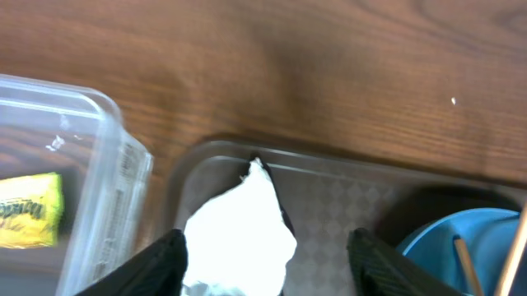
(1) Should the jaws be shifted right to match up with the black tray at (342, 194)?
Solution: Yep.
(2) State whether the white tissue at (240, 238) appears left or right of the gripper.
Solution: Left.
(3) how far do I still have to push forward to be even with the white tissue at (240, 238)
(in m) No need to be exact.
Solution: 0.08 m.
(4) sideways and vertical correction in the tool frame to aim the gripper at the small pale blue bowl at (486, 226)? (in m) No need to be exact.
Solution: 0.19 m to the right, then 0.09 m down.
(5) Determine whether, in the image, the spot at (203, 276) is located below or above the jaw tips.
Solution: Below.
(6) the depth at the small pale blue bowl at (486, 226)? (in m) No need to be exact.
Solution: 0.23 m.
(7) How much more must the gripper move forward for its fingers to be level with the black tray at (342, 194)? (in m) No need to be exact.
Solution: 0.13 m.
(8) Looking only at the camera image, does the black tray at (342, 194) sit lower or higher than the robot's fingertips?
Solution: Higher.
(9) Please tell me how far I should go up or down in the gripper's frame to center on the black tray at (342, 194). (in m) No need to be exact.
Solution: 0.07 m down.
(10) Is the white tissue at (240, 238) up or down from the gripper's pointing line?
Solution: Down.
